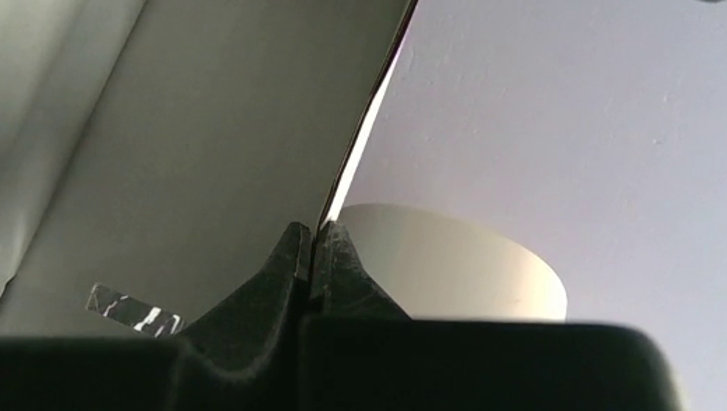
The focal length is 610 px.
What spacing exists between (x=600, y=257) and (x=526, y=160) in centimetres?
11.8

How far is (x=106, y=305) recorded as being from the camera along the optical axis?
166 millimetres

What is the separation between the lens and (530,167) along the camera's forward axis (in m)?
0.579

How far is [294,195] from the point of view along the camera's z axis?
15.9 cm

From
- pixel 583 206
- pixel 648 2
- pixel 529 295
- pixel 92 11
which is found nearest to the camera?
pixel 92 11

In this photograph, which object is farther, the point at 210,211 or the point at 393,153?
the point at 393,153

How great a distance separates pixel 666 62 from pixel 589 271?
0.206 m

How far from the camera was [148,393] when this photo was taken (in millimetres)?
33

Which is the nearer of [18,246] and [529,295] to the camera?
[18,246]

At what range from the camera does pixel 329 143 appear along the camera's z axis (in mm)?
159

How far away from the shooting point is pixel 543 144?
572 millimetres

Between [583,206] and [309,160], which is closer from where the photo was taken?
[309,160]

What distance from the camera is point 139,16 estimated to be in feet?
0.553

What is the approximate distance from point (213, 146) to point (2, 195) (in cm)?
5.3

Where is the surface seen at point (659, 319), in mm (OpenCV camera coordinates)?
(282, 108, 594)

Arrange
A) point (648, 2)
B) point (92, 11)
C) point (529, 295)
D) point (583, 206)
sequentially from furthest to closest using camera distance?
point (583, 206) > point (648, 2) > point (529, 295) > point (92, 11)

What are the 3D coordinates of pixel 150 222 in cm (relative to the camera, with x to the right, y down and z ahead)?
(-5.8, 0.5, 16.5)

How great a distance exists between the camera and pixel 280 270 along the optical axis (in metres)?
0.107

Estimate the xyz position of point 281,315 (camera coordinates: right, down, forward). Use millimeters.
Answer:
(-12, 15, 87)

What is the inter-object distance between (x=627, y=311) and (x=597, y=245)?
0.072 m

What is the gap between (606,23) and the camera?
0.533 metres

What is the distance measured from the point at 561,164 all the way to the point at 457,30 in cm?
15.9

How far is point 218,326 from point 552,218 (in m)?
0.544
